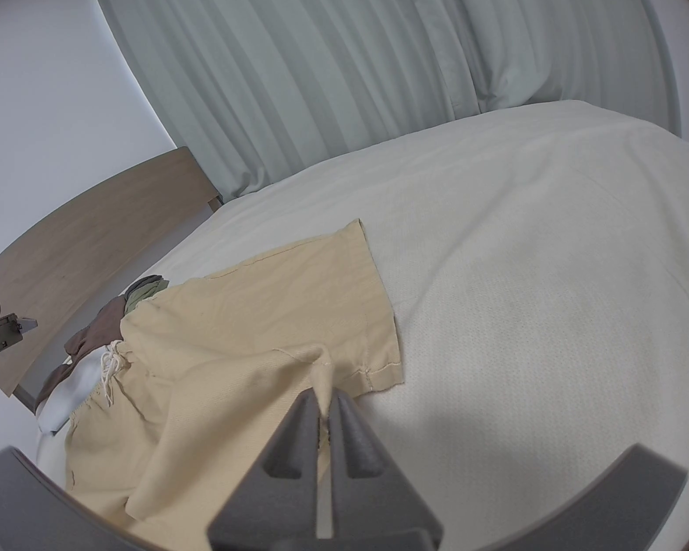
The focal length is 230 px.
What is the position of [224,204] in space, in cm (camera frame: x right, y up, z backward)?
(-75.5, 45.3, -127.9)

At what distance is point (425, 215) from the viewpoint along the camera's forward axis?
0.26m

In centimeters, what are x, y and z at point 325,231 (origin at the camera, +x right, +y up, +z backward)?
(-2.8, 6.5, -33.3)

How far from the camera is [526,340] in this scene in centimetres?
10.4

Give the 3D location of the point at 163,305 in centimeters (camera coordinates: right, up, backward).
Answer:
(-28.3, -4.8, -28.9)

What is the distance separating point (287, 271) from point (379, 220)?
13.5 centimetres

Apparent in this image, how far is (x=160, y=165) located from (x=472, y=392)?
1.49 meters

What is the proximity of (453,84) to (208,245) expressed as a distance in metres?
1.10

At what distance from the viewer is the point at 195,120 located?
93.6 centimetres

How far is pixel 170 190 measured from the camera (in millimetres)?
968

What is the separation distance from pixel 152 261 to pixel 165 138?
80.0 centimetres

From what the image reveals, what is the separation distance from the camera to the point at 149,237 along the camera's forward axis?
853 millimetres

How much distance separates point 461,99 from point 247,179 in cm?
115.1

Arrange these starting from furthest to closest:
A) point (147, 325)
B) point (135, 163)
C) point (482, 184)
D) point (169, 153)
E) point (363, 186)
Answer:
1. point (169, 153)
2. point (135, 163)
3. point (363, 186)
4. point (482, 184)
5. point (147, 325)

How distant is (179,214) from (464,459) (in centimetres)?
138.3

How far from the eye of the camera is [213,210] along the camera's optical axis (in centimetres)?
122.9

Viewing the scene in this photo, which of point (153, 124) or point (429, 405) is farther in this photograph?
point (153, 124)

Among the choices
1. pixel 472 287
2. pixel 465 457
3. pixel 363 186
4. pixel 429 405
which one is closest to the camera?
pixel 465 457

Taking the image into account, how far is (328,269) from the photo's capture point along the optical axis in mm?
228

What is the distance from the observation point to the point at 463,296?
145 mm

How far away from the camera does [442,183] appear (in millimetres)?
314

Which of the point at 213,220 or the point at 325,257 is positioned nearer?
the point at 325,257

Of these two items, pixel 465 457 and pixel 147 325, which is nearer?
pixel 465 457
